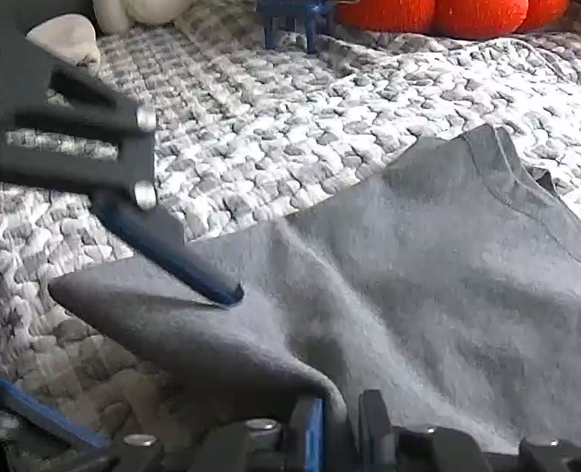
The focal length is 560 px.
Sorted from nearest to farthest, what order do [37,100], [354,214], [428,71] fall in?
[37,100]
[354,214]
[428,71]

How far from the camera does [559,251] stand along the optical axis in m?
0.284

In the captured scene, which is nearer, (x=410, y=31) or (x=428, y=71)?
(x=428, y=71)

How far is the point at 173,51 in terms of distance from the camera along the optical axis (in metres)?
0.650

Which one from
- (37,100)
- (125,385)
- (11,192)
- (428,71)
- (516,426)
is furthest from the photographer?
(428,71)

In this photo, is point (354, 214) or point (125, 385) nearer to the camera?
point (125, 385)

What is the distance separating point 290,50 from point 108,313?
1.576ft

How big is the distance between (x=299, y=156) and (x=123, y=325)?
0.230 metres

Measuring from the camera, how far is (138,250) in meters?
0.189

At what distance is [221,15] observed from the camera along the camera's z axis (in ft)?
2.237

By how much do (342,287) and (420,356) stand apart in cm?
5.1

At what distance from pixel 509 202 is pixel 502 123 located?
0.428ft

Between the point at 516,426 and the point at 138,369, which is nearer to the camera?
the point at 516,426

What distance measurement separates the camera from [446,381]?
22.9 centimetres

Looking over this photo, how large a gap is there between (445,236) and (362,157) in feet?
0.369

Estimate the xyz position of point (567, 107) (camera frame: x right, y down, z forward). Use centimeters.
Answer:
(24.3, -11.8, 44.5)

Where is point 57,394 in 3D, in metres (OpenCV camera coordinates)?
(-0.119, 0.077, 0.256)

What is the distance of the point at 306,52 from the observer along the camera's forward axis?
0.600m

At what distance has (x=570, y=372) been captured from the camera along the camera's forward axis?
219 mm

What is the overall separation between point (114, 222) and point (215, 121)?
308 millimetres

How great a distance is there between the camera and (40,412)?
0.155 metres

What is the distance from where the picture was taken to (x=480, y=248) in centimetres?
28.7

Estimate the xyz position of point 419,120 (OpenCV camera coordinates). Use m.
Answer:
(0.101, -0.093, 0.429)
